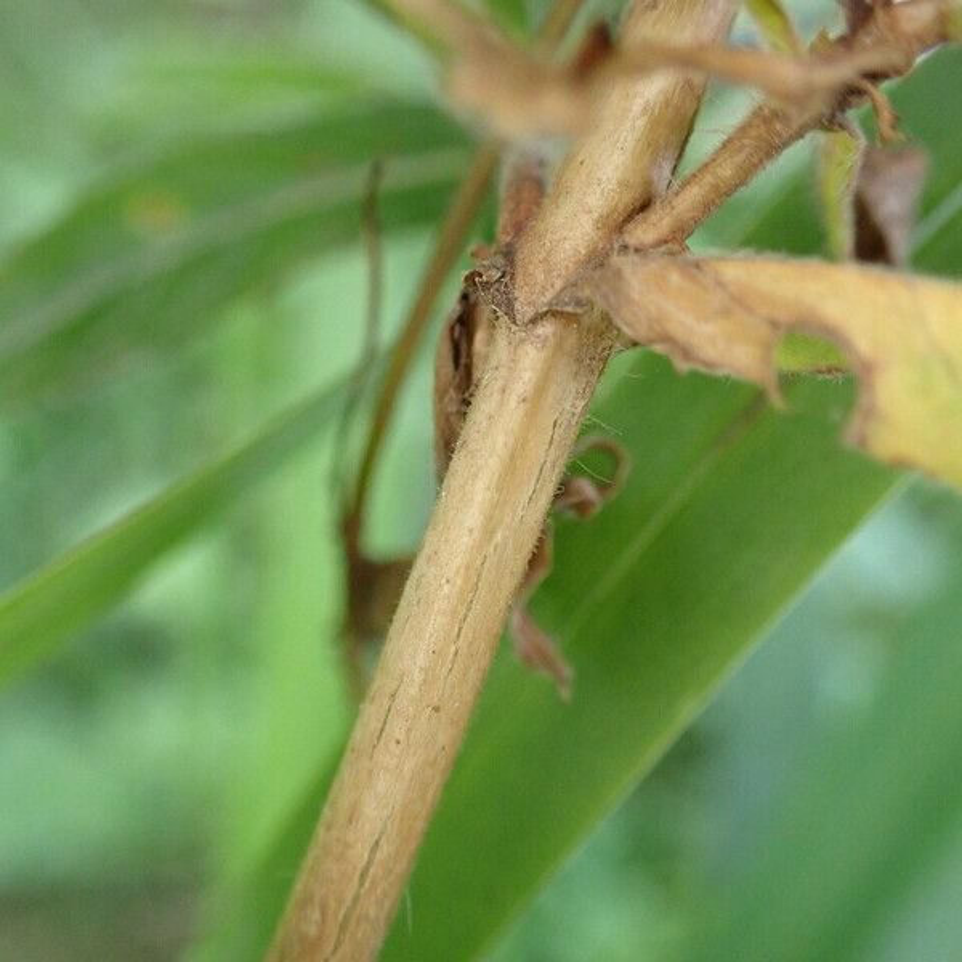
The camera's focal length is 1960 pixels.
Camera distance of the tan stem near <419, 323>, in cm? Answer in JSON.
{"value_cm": 20.6}
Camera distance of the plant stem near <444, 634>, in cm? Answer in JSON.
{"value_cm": 14.4}
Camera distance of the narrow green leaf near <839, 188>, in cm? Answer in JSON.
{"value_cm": 15.8}
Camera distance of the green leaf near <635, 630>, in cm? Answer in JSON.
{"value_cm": 18.2}
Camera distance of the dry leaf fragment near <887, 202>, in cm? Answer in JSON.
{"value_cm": 16.7}
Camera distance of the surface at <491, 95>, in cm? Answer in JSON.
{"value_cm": 10.8}
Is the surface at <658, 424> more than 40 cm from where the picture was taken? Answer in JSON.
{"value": false}
